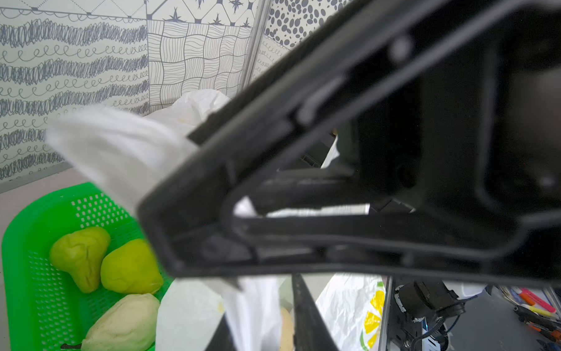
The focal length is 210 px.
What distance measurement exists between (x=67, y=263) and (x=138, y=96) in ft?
1.212

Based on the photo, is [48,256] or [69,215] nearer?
[48,256]

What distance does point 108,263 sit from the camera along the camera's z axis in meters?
0.287

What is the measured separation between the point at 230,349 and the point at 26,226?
14.69 inches

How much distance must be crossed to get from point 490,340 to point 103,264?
2.774ft

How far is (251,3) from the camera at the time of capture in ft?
2.081

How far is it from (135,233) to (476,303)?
2.846 ft

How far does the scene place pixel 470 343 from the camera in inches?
20.38

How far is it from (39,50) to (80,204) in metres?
0.239

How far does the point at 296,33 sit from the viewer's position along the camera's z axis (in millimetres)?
670

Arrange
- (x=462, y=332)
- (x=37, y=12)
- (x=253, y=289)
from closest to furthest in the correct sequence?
(x=253, y=289)
(x=37, y=12)
(x=462, y=332)

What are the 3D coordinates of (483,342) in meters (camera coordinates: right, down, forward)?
(0.485, 0.373, 0.534)

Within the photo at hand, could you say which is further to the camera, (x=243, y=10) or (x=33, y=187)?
(x=243, y=10)

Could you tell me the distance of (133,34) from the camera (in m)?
0.408

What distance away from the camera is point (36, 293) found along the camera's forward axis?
0.760 ft

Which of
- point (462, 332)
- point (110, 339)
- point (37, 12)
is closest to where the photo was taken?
point (110, 339)

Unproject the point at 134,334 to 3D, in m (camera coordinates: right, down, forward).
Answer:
(-0.181, 0.184, 0.256)

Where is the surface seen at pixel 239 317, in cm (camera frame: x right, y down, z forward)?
(-1.3, 4.2, 6.7)

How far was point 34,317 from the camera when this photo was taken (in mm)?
215

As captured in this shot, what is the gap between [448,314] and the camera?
0.416m

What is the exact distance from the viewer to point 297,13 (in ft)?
2.109

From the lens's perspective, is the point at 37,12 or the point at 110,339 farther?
the point at 37,12

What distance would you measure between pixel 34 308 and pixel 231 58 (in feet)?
2.327
